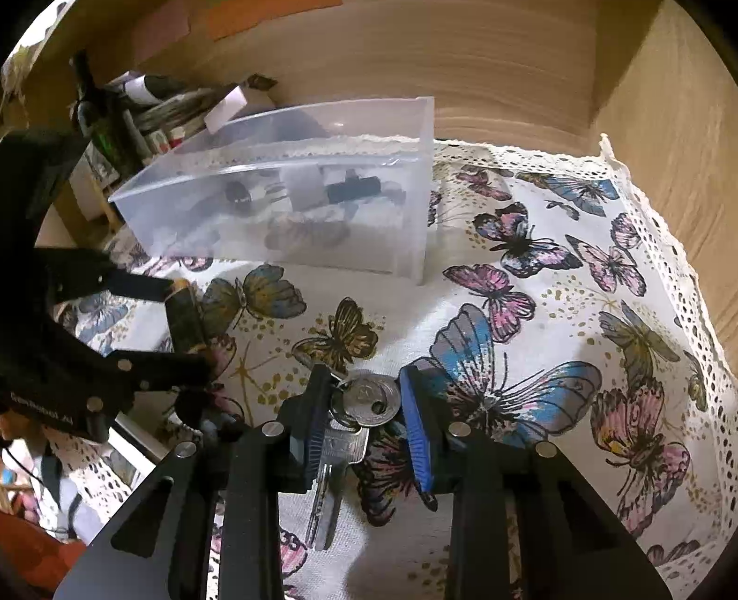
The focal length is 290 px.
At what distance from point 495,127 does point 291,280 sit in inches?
12.80

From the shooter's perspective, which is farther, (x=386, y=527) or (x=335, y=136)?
(x=335, y=136)

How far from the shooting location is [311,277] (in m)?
0.173

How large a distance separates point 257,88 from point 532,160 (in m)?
0.355

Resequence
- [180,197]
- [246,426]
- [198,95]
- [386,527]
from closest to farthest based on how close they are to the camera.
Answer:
1. [386,527]
2. [246,426]
3. [180,197]
4. [198,95]

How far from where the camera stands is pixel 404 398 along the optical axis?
10.6cm

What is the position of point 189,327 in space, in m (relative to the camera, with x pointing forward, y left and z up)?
(0.145, 0.104, -0.016)

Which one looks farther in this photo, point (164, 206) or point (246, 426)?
point (164, 206)

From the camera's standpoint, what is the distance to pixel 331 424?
0.376 ft

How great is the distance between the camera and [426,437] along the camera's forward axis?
73 millimetres

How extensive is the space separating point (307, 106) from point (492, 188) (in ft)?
0.623

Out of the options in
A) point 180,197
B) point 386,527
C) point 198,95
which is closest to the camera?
point 386,527

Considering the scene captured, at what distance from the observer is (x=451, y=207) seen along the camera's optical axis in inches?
8.22

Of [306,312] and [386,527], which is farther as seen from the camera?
[306,312]

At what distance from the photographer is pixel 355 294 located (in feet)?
0.530

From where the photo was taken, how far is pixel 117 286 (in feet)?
0.456

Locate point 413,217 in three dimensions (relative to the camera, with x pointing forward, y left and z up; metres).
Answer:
(0.134, -0.021, 0.039)

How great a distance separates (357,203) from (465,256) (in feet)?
0.260

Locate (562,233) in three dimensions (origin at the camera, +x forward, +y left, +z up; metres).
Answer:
(0.181, -0.148, 0.051)

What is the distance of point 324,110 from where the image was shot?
237 mm

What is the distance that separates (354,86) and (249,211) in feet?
0.898

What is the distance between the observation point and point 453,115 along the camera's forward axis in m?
0.306

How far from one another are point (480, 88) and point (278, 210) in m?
0.306
